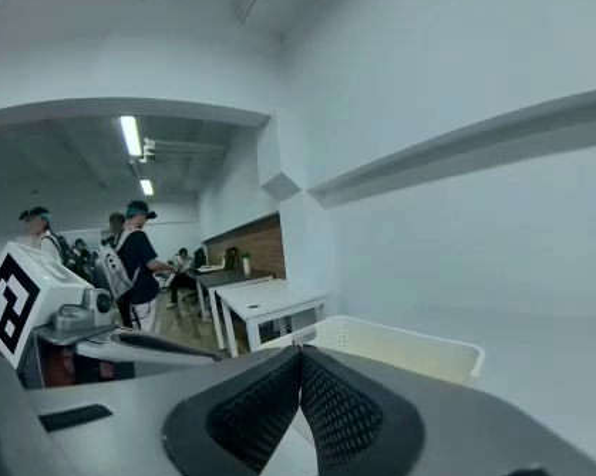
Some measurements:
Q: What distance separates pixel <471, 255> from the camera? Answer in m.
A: Estimated at 0.805 m.
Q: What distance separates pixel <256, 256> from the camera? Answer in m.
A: Estimated at 2.920 m.
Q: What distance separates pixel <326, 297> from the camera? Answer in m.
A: Estimated at 1.379 m.
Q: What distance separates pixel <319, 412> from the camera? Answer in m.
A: Estimated at 0.080 m.
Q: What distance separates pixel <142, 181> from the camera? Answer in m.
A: Estimated at 3.950 m.
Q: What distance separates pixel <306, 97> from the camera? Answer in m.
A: Estimated at 1.477 m.
